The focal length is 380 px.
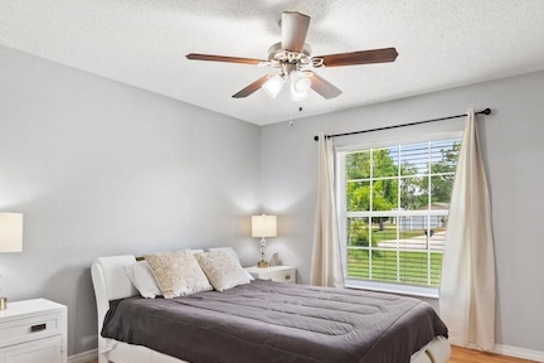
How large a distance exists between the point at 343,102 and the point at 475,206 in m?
1.74

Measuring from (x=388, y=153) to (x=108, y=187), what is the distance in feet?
9.69

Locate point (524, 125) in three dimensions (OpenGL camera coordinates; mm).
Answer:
(2223, 483, -3447)

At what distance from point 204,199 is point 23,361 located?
2.42 m

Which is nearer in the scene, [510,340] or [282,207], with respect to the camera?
[510,340]

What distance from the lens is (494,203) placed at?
3.54 meters

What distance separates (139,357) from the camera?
2.75 m

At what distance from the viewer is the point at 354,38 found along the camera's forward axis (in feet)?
9.30

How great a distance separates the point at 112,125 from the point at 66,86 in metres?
0.49

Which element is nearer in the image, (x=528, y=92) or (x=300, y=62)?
(x=300, y=62)

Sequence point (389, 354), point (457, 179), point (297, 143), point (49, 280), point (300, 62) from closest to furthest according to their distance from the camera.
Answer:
point (389, 354)
point (300, 62)
point (49, 280)
point (457, 179)
point (297, 143)

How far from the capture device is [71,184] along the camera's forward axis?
3.28m

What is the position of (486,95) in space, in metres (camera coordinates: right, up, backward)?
(2.00, 0.79, -3.66)

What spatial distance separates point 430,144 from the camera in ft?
13.3

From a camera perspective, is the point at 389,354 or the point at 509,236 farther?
the point at 509,236

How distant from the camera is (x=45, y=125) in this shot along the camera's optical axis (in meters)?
3.18

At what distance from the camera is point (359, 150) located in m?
4.55

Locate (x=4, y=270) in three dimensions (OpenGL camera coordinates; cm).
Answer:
(-201, -67, -282)

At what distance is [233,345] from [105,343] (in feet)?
4.78

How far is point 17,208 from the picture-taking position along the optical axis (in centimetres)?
293

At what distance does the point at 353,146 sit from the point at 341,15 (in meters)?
2.15

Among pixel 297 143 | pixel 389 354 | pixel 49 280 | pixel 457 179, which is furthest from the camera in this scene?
pixel 297 143

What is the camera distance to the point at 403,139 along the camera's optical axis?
4168 mm
